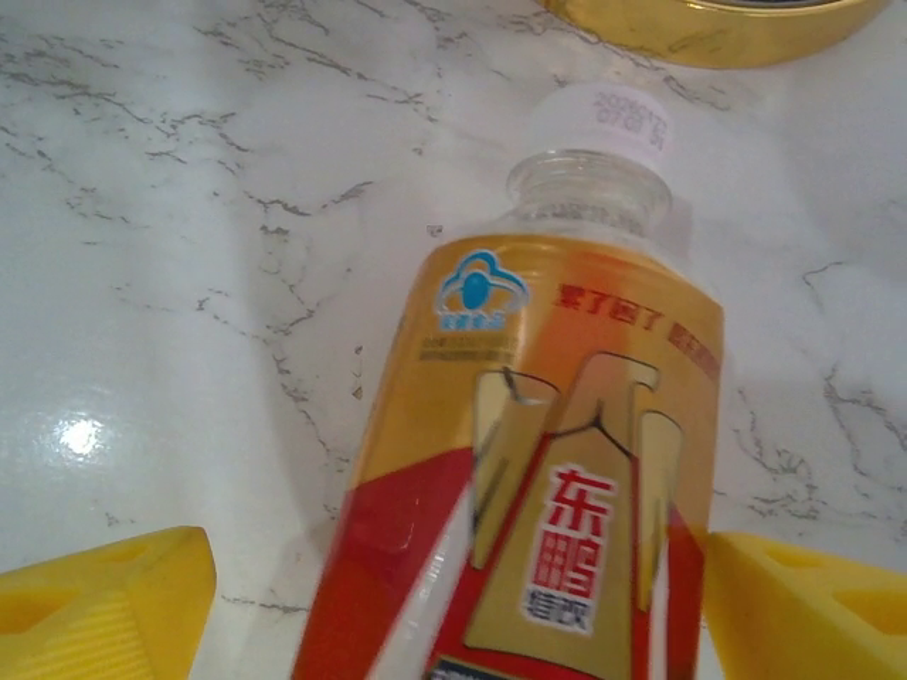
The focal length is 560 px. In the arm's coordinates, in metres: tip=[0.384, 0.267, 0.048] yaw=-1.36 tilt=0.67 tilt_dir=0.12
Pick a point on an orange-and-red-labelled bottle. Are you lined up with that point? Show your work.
Orange-and-red-labelled bottle: pixel (553, 496)
Spot straight below the gripper: (456, 559)
Gap right in the image ≈ 0.012 m
Gap up in the image ≈ 0.011 m
Image right, in the arm's axes = (cos(yaw), sin(yaw)) = (cos(-1.36), sin(-1.36)) = (0.209, -0.978)
Image up, in the arm's axes = (-sin(yaw), cos(yaw)) = (0.978, 0.209)
Move = gap right × image right + gap up × image up = 0.012 × (0.209, -0.978) + 0.011 × (0.978, 0.209) = (0.013, -0.009) m
Goal = tip + move = (0.384, 0.267) + (0.013, -0.009) = (0.397, 0.258) m
Distance to move = √(0.013² + (-0.009)²) = 0.016 m
Lined up (within 0.02 m)? 0.016 < 0.02, so yes
